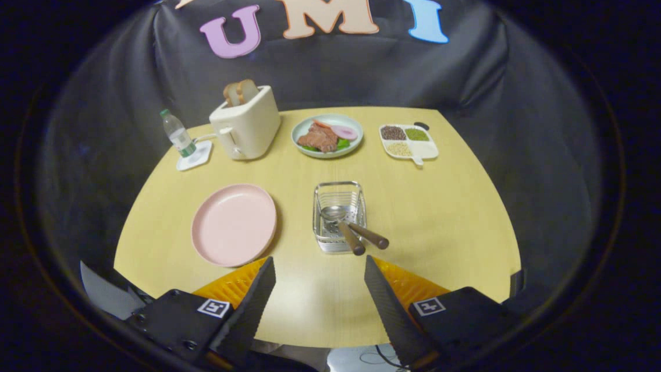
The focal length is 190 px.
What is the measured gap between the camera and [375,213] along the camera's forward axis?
1.263 ft

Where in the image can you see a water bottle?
(177, 134)

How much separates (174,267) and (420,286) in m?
0.498

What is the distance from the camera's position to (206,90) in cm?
66.1

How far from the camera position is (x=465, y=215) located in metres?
0.355

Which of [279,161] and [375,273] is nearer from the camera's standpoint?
[375,273]

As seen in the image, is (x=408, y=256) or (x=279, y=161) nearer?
(x=408, y=256)

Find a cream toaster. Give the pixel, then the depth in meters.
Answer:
(245,123), 0.415 meters

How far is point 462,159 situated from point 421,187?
0.712 feet

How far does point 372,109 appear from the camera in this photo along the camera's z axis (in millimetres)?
702

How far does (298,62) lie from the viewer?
60.4 cm

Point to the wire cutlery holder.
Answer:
(339, 215)

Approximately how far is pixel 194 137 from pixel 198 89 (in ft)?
0.984

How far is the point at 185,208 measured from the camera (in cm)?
41.2

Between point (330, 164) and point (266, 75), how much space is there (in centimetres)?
56.5

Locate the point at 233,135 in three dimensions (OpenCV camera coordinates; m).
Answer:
(-0.249, -0.151, 0.432)

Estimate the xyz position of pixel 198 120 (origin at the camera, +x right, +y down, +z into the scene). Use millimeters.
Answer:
(-716, -409, 795)

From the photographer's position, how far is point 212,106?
2.438 ft

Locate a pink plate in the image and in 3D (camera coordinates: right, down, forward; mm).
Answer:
[233, 223], at (-214, 96, 377)

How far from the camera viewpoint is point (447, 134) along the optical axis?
1.861ft

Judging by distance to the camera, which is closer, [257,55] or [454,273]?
[454,273]
